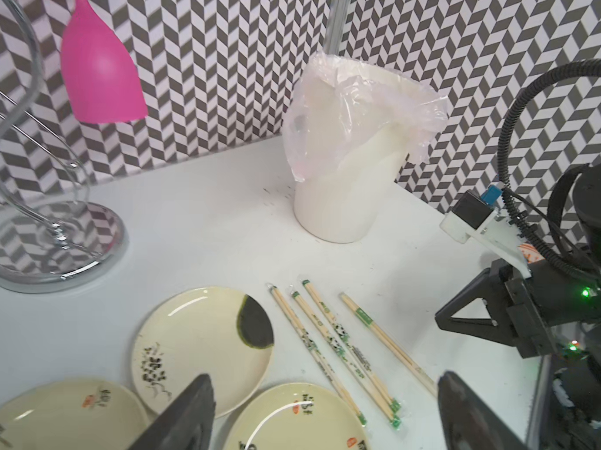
| the plate at pixel (206,331) lateral side relative to the gripper | Left |
| TCP lateral offset to the tan stick at pixel (357,353) | Right: 59 mm |
| remaining gripper advance to the plate at pixel (206,331) | 200 mm |
